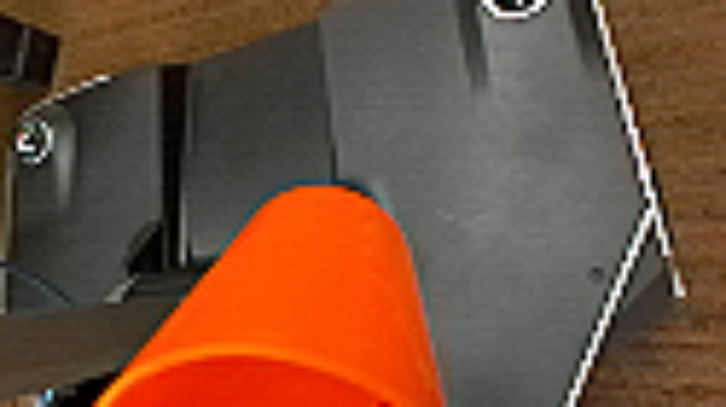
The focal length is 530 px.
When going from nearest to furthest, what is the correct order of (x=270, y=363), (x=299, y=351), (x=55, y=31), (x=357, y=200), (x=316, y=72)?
(x=299, y=351)
(x=270, y=363)
(x=357, y=200)
(x=316, y=72)
(x=55, y=31)

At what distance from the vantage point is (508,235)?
0.397 meters

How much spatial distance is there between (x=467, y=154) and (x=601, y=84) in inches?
4.26

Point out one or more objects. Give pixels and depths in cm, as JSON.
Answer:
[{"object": "orange bowl", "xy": [293, 357], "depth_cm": 9.4}]

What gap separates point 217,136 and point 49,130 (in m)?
0.198

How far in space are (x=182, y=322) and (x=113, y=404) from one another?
2.0 centimetres

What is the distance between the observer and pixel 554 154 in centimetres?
39.6

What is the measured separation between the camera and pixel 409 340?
0.396 ft

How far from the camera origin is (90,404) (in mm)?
268

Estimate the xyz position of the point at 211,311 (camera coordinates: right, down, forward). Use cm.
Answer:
(-3.2, 2.3, 11.2)

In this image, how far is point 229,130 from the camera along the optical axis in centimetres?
54.8

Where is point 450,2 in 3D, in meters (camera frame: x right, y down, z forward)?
(0.073, -0.170, 0.444)

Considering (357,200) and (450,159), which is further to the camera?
(450,159)

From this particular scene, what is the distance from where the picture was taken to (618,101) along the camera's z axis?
388 mm

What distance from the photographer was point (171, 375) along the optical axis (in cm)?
11.2

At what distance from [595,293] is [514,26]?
0.701ft

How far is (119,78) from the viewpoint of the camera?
0.570 m

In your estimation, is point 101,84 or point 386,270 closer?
point 386,270
